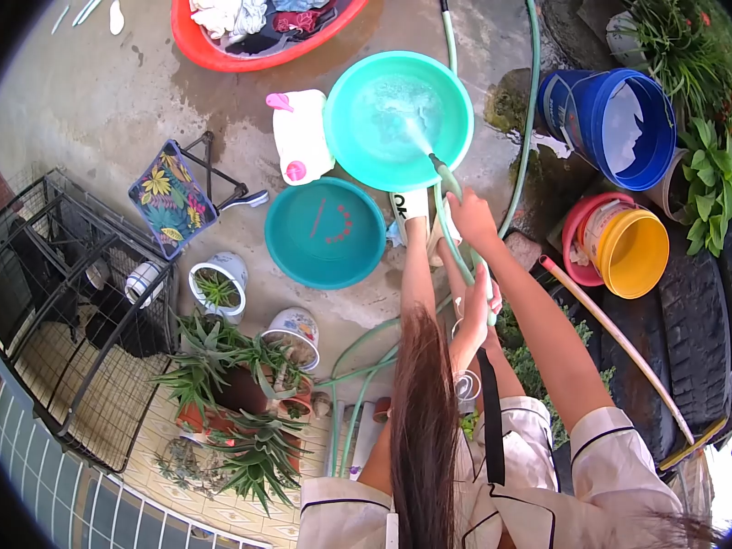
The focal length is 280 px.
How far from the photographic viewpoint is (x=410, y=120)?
73.3cm

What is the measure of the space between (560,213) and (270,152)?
3.492ft

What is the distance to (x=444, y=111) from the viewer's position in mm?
682

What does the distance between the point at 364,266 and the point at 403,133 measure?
1.381 feet

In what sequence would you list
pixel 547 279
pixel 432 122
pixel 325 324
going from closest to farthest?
pixel 432 122 → pixel 547 279 → pixel 325 324

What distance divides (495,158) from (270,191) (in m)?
0.738

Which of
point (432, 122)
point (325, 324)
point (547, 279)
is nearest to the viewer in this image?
point (432, 122)

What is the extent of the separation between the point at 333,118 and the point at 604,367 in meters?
1.191

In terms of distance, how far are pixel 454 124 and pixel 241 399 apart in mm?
1346

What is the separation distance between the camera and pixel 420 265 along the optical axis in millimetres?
753

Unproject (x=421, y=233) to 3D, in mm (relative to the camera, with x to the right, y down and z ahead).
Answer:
(161, -122, 809)

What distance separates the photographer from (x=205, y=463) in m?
0.859

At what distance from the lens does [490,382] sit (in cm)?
46.6

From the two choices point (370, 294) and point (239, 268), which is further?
point (370, 294)

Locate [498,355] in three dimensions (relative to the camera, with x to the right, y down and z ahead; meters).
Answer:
(0.297, 0.184, 0.566)

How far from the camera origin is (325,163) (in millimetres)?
677

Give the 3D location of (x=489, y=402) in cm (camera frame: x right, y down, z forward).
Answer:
(21.5, 22.9, 42.8)

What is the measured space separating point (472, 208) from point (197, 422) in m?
1.154

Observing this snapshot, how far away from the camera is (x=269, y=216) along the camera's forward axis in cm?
78.0

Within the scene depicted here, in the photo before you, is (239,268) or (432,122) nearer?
(432,122)

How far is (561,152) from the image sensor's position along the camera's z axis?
1.039 meters

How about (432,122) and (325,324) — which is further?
(325,324)

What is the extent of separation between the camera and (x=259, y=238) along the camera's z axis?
0.944 meters
